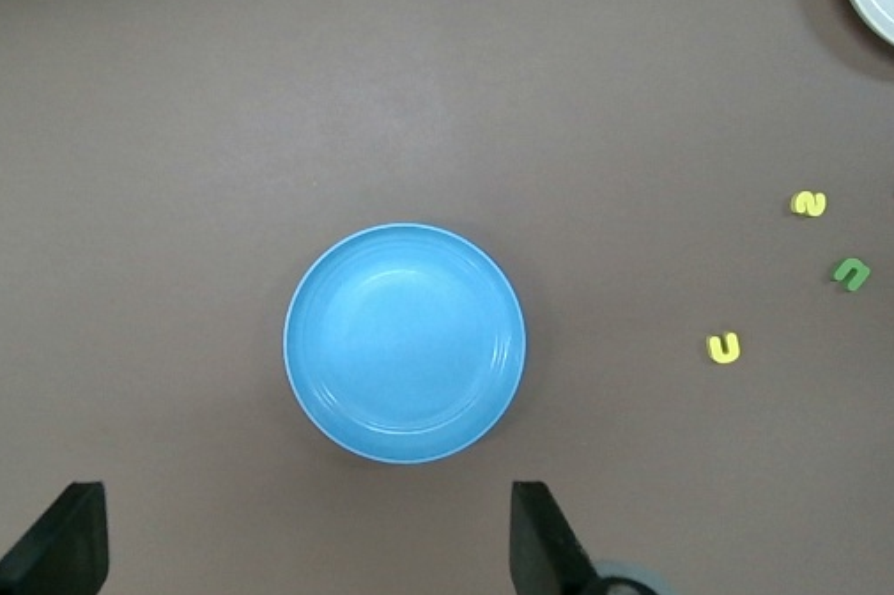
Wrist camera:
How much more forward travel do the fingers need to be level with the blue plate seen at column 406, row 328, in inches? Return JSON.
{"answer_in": 16.1}
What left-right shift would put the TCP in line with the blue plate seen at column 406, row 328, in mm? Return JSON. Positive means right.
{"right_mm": 53}
